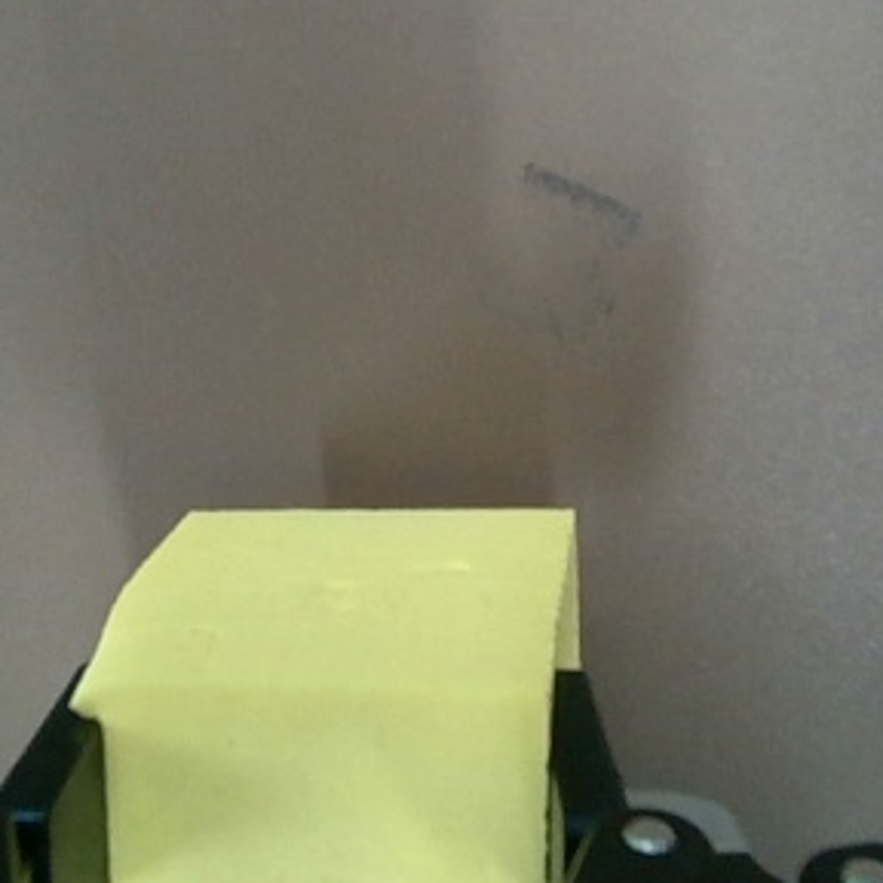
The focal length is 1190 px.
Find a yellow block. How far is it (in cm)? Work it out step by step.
Position in the image: (317, 691)
Edges: (108, 778), (544, 778)
Span in the image = 544 - 108 = 436 px
Actual span ~ 5.2 cm
Distance from the camera = focal length * actual span / span in the image = 1190 * 5.2 / 436 = 14.2 cm
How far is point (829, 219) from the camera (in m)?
0.183
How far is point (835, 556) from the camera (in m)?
0.192
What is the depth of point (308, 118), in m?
0.196
